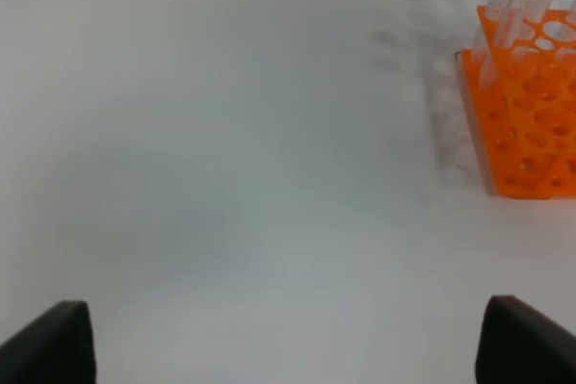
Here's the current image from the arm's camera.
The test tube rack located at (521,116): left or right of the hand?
right

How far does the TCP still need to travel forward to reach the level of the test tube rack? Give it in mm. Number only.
349

